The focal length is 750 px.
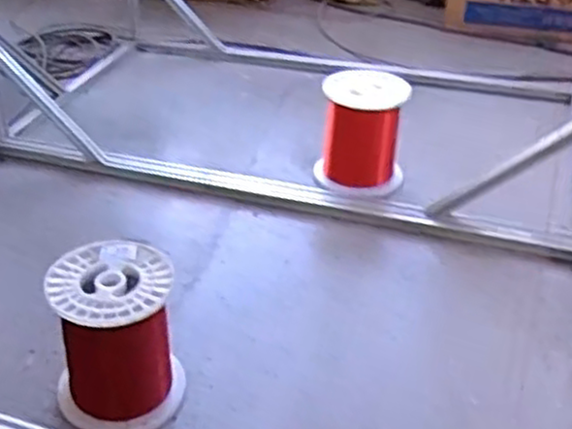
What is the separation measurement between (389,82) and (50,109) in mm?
854

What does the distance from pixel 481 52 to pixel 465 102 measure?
0.284 meters

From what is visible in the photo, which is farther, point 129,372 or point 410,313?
point 410,313

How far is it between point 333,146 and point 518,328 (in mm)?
608

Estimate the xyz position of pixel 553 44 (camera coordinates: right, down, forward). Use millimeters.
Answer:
(876, -564, 2593)

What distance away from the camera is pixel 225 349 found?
1.315 metres

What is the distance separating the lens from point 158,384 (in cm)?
116.7

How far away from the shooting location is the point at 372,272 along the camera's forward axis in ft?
5.186

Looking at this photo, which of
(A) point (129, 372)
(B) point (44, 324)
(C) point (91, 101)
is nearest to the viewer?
(A) point (129, 372)

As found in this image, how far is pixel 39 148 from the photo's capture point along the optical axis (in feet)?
6.009

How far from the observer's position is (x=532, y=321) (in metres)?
1.398

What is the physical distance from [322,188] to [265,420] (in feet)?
2.405

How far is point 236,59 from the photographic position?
2369mm

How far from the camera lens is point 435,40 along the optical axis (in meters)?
2.748

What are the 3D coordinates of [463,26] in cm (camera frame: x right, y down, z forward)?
(61.4, -65.5, 269.6)

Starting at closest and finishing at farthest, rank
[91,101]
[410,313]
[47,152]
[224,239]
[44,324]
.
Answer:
[44,324], [410,313], [224,239], [47,152], [91,101]

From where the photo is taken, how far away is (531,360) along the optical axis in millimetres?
1311

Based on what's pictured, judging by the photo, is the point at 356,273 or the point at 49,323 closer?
the point at 49,323

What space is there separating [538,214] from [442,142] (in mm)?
980

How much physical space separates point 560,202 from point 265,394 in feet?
2.541

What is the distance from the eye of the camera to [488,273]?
1560 millimetres

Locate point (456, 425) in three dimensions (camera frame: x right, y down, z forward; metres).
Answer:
(0.263, 0.329, 1.207)
